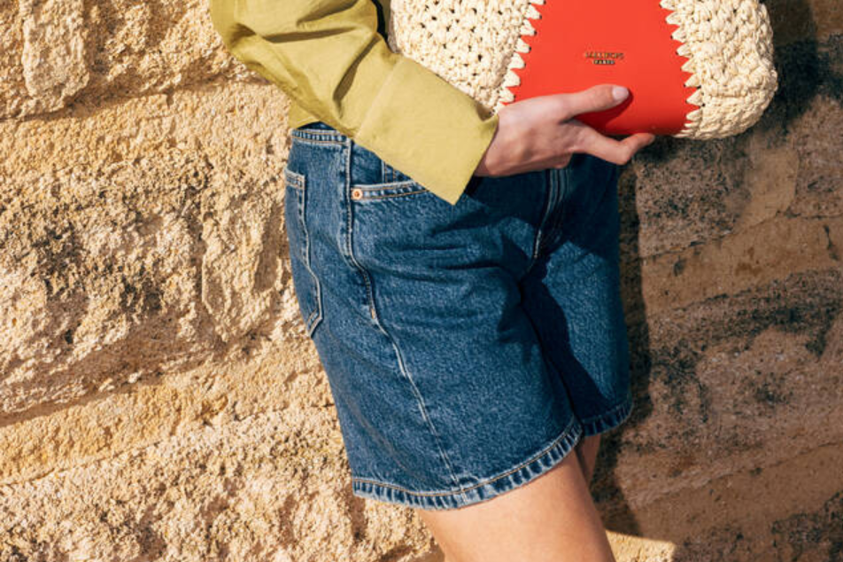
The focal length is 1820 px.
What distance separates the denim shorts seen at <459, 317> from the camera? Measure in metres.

1.722 metres

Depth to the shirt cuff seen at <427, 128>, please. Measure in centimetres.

163.6 centimetres

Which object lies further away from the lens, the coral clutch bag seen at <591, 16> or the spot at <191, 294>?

the spot at <191, 294>

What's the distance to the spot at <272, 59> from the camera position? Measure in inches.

66.0 inches

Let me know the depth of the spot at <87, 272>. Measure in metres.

1.986 metres

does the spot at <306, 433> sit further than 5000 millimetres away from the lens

no

